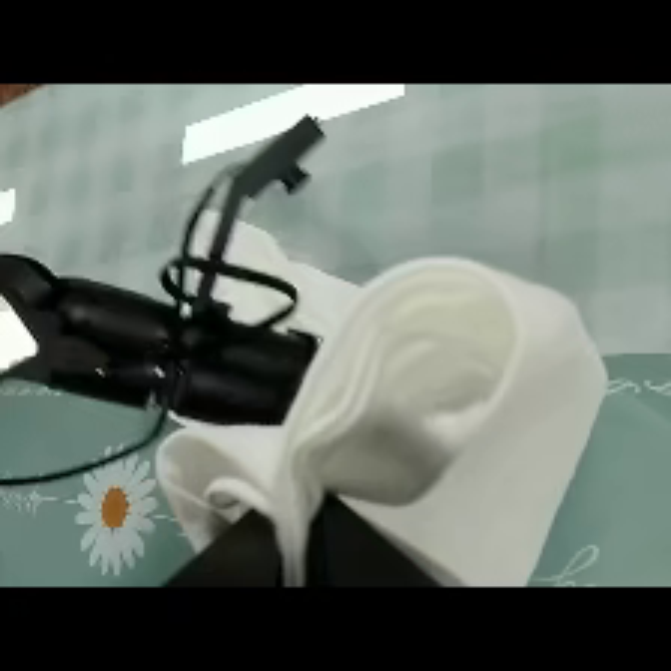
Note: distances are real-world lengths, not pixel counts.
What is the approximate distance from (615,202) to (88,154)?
571mm

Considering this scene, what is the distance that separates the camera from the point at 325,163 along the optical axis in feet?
1.833

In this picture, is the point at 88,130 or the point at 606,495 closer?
the point at 606,495

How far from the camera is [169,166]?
67.9 cm

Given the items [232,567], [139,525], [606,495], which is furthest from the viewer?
[139,525]

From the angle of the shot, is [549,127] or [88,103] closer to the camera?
[549,127]

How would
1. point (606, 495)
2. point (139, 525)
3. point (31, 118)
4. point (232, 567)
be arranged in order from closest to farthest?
point (232, 567) < point (606, 495) < point (139, 525) < point (31, 118)

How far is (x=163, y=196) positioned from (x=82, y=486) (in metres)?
0.299

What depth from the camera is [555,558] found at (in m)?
0.394

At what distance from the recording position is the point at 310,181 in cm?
56.7

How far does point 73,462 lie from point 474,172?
1.542 feet

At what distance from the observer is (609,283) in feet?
1.331

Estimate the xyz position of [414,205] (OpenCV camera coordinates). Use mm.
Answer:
(90, -123, 500)

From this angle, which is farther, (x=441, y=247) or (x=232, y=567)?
(x=441, y=247)

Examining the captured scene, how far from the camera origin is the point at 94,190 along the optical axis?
0.753 m

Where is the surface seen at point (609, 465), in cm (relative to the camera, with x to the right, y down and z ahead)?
(17.8, 5.2, 38.6)

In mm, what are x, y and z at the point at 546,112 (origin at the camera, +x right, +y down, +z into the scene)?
(167, -170, 449)

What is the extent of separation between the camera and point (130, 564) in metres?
0.617

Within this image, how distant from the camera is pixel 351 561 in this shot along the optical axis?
5.59 inches

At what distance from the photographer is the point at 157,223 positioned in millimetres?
676

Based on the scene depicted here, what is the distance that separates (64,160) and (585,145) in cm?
59.0

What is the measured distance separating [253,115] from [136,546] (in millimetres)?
403

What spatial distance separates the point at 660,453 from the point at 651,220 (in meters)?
0.135
